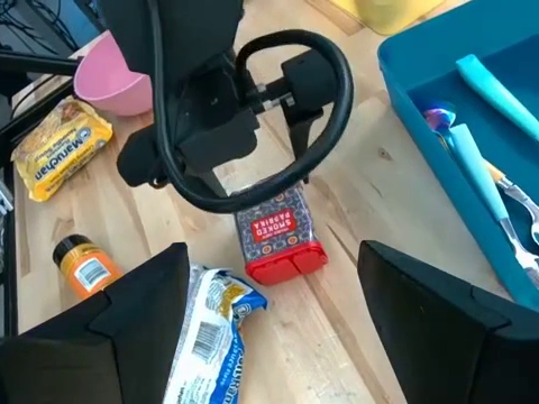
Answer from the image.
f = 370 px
the blue tray at 537,40 depth from viewpoint (mm):
344
EE-frame vertical error the pale blue utensil handle at 480,79 (mm; count down as positive):
-42
the pale blue utensil handle at 480,79 lateral side:
right
